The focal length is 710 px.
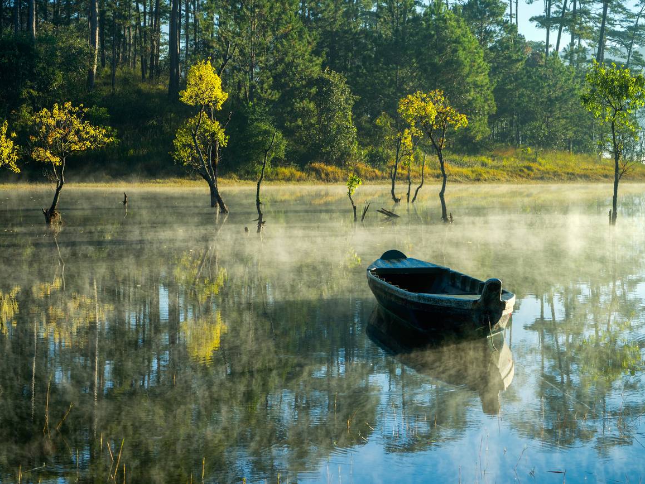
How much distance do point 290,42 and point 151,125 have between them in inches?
658

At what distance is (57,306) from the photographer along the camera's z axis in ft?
57.2

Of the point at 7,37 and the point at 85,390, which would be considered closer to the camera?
the point at 85,390

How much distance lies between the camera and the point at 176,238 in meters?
31.2

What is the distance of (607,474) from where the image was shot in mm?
8735

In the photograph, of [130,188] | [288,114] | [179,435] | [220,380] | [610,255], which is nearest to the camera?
[179,435]

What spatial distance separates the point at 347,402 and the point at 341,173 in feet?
207

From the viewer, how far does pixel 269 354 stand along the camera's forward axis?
1361 centimetres

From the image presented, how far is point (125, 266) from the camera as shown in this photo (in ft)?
77.1

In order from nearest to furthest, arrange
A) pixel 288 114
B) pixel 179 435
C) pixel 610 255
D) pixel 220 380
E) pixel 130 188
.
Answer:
pixel 179 435 < pixel 220 380 < pixel 610 255 < pixel 130 188 < pixel 288 114

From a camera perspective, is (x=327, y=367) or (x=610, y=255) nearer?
(x=327, y=367)

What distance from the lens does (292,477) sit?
853cm

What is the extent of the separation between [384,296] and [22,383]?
7.65 metres

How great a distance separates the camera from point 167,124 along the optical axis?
229ft

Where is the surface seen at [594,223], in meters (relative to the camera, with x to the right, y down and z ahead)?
(15.04, -1.02, 39.65)

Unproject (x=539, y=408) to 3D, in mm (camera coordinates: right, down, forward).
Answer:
(3279, 2516, 10833)

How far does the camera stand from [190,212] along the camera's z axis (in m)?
43.3

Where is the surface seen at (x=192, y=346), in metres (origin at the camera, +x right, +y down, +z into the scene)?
(-2.56, 2.07, 13.98)

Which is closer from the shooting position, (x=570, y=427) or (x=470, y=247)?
(x=570, y=427)

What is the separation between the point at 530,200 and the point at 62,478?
5347cm

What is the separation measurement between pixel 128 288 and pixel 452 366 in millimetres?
10392

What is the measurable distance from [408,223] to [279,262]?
50.1 ft

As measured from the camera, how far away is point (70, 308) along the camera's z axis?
1713 cm
